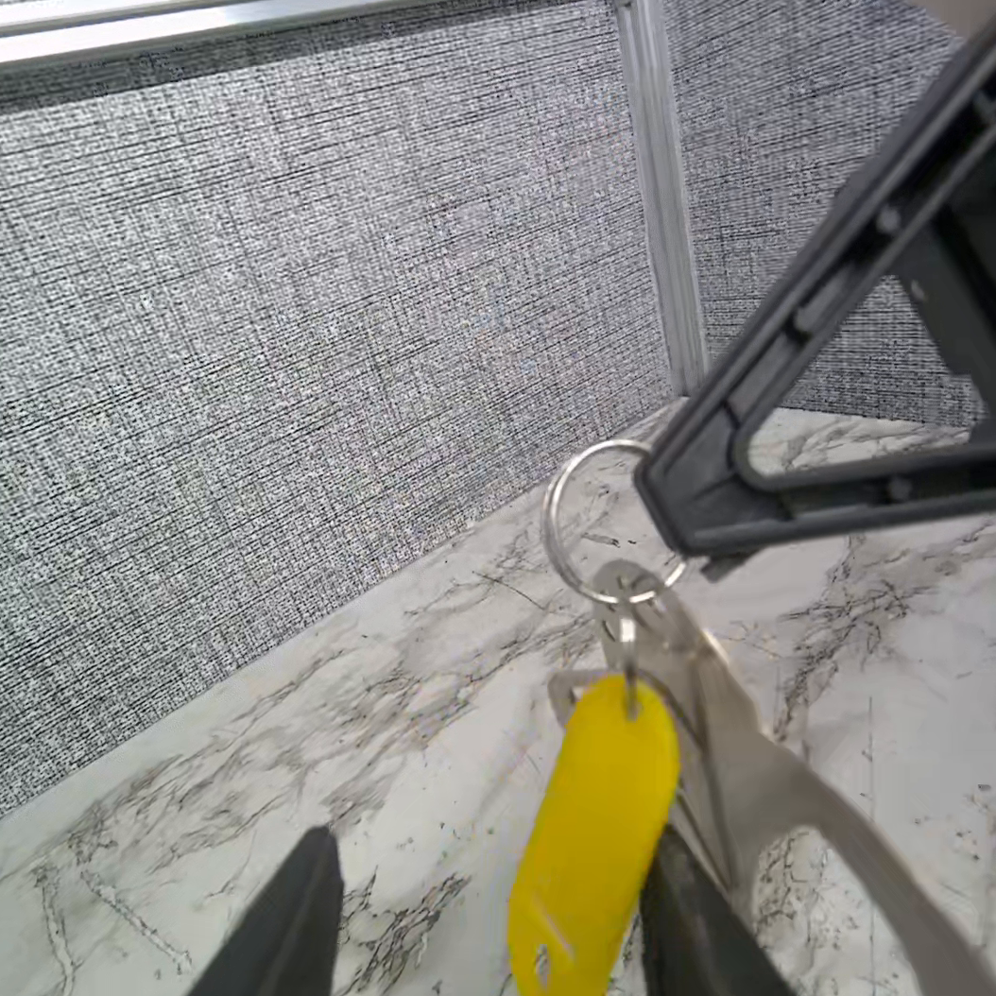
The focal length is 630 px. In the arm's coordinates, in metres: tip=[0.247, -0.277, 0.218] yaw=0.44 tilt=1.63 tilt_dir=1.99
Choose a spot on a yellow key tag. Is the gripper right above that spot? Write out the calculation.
Yellow key tag: pixel (598, 867)
Spot straight below the gripper: below the picture
Gap right in the picture: about 0.019 m
Gap up in the picture: about -0.008 m, after correcting for the viewing angle (in raw pixels, the point is above the landing spot)
Picture right, in the arm's axes = (cos(yaw), sin(yaw)) = (cos(0.44), sin(0.44)) = (0.905, 0.426)
Picture up, in the arm's axes = (-sin(yaw), cos(yaw)) = (-0.426, 0.905)
Move = gap right * picture right + gap up * picture up = 0.019 * (0.905, 0.426) + (-0.008) * (-0.426, 0.905) = (0.021, 0.001) m
Goal = tip + move = (0.247, -0.277) + (0.021, 0.001) = (0.268, -0.276) m
Length of the move = sqrt(0.021^2 + 0.001^2) = 0.021 m
Lined up (within 0.02 m)? 0.021 >= 0.02, so no
